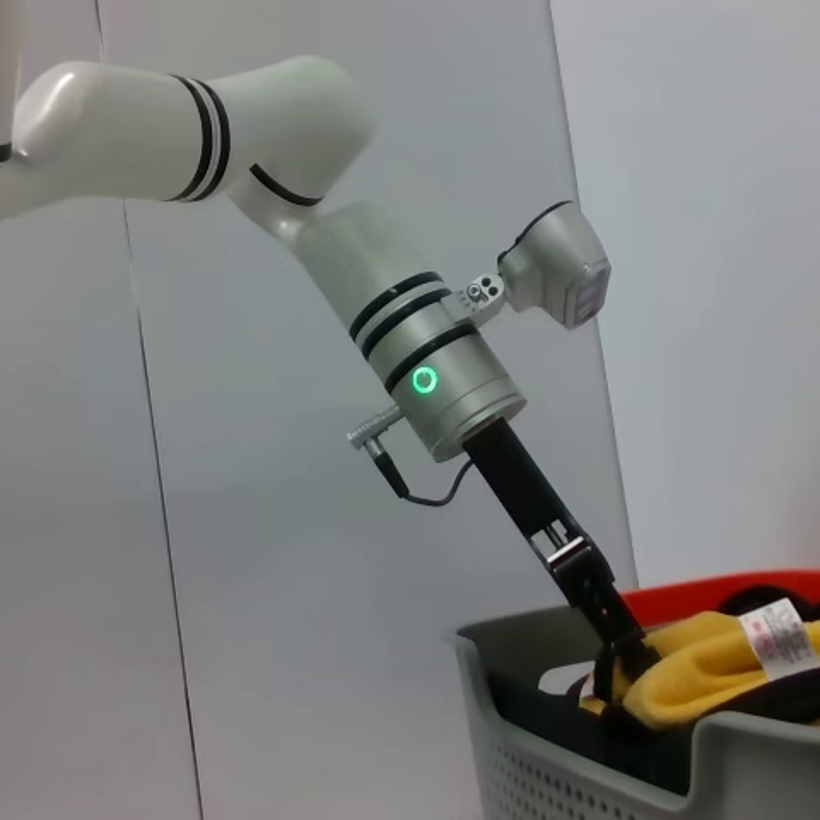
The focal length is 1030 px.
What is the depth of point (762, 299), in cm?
71.8
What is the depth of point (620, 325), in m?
0.888
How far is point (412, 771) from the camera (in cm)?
82.0
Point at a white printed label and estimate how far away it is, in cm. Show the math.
Location: (778, 638)
Edges: (754, 652), (806, 630)
Apparent size = √((806 − 754)² + (652 − 630)²) = 56 px
Physical size ≈ 2.4 cm
Depth = focal length × physical size / apparent size = 1030 × 2.4 / 56 = 44.1 cm
